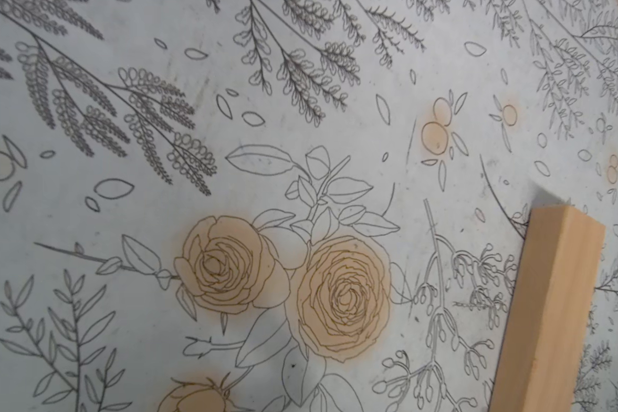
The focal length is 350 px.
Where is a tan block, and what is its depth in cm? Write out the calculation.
Position in the image: (559, 260)
Endpoints: (508, 317), (585, 332)
Size in pixels = sqrt((585 - 508)^2 + (332 - 317)^2) = 78 px
Physical size: about 3.1 cm
Depth = focal length * physical size / size in pixels = 350 * 3.1 / 78 = 13.9 cm
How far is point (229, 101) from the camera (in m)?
0.098
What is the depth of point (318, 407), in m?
0.113
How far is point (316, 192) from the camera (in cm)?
11.0
